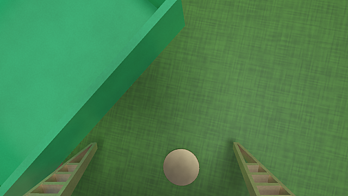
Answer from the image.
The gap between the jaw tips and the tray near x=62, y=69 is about 0.085 m.
